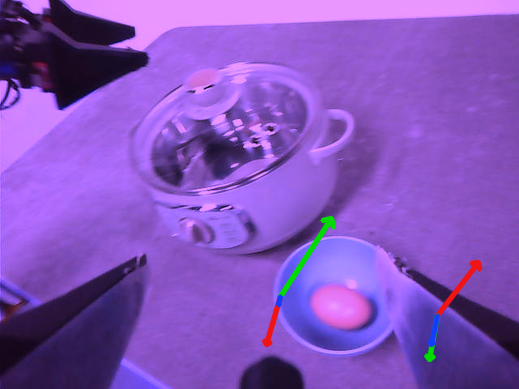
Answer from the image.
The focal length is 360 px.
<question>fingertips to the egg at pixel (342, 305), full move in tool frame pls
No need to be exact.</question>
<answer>It needs 7 centimeters to the right, 16 centimeters down and 17 centimeters forward.</answer>
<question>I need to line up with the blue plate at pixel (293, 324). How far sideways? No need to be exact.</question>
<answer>I'd say 3 centimeters to the right.</answer>
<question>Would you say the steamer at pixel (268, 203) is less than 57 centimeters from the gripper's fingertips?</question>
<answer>Yes.</answer>
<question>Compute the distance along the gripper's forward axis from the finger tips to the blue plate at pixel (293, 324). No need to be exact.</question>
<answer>I'd say 17 centimeters.</answer>
